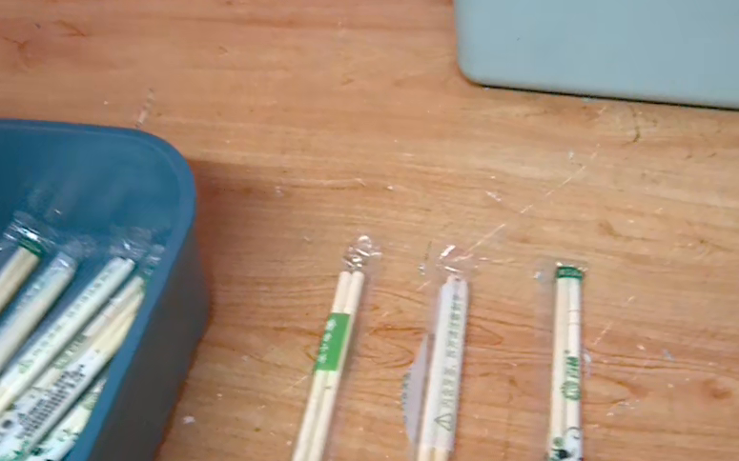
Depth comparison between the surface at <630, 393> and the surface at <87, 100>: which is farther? Comparing the surface at <87, 100> and the surface at <630, 393>, the more distant object is the surface at <87, 100>.
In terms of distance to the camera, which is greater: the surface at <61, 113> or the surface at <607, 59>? Of the surface at <61, 113> and the surface at <607, 59>, the more distant from the viewpoint is the surface at <61, 113>.
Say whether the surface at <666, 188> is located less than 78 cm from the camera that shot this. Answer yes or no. Yes
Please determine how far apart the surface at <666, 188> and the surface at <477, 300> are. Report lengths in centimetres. The surface at <666, 188> and the surface at <477, 300> are 10.9 cm apart.
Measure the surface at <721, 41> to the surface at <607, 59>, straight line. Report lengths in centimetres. The direct distance between the surface at <721, 41> and the surface at <607, 59> works out to 4.7 cm.
